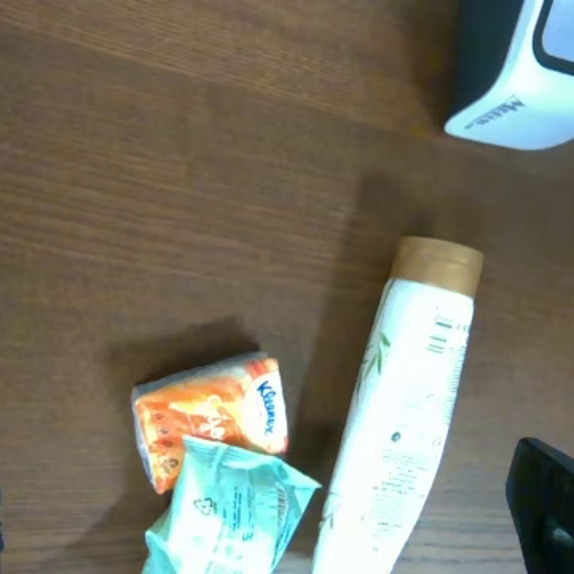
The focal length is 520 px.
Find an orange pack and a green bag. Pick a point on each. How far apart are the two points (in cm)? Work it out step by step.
Orange pack: at (217, 401), depth ≈ 25.7 cm
Green bag: at (225, 528), depth ≈ 24.8 cm
Offset in the image plane ≈ 6.0 cm
Depth offset = 25.7 - 24.8 = 0.9 cm
Distance = √(offset in the image plane² + depth offset²) = √(6.0² + 0.9²) = 6.1 cm
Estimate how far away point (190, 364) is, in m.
0.281
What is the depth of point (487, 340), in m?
0.347
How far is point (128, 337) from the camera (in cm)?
26.9
